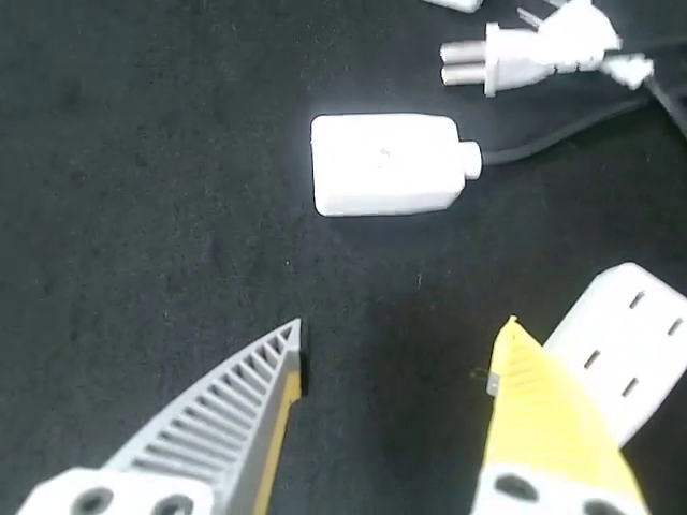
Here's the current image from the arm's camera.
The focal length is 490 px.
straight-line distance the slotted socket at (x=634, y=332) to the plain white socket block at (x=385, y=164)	3 in
